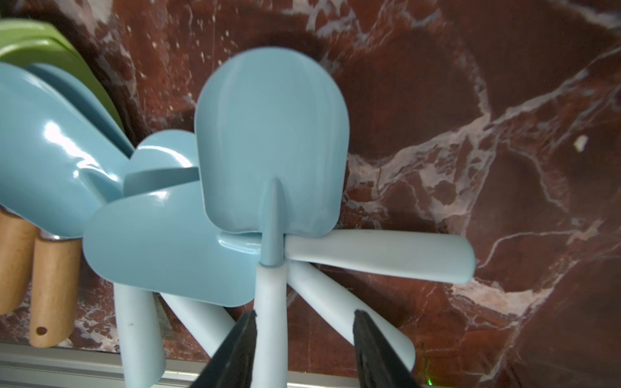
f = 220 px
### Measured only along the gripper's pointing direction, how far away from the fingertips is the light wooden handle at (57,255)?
0.051 meters

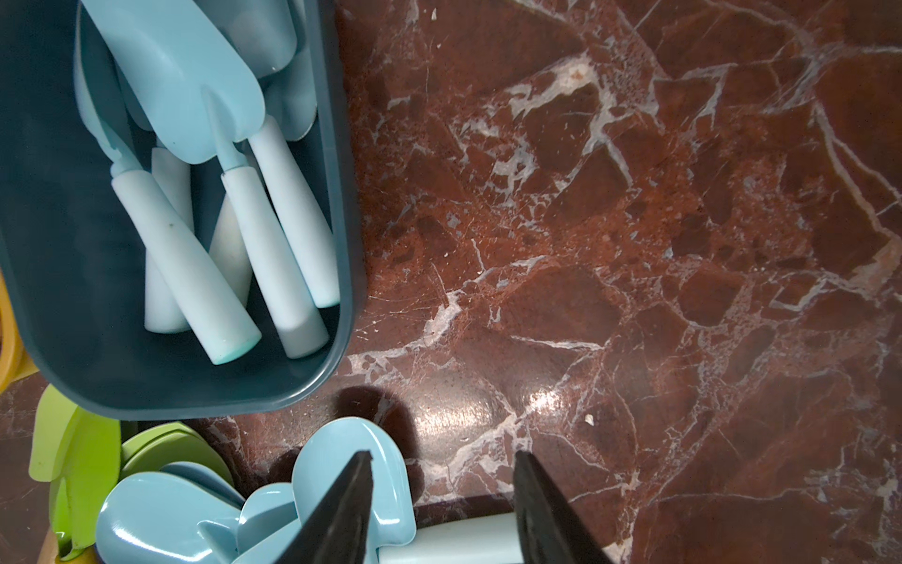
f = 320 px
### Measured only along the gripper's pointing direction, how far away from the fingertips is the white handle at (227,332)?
0.074 meters

